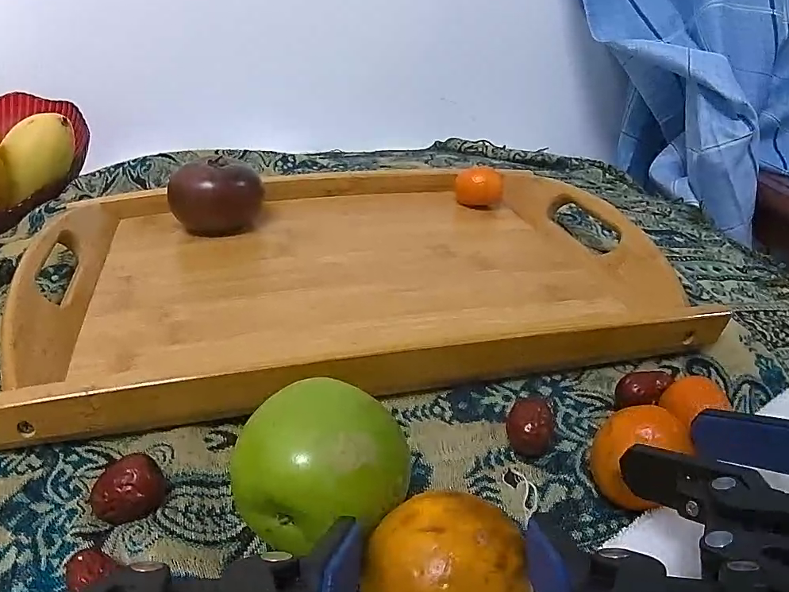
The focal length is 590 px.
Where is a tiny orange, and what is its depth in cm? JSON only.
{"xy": [479, 187], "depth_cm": 43.1}
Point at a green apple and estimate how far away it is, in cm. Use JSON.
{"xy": [320, 462], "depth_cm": 17.3}
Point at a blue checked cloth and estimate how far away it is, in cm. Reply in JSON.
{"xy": [752, 68], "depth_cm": 70.3}
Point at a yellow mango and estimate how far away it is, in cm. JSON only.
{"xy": [38, 144], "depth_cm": 40.8}
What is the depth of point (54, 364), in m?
0.23
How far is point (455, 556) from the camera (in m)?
0.13
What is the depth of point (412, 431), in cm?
24.7
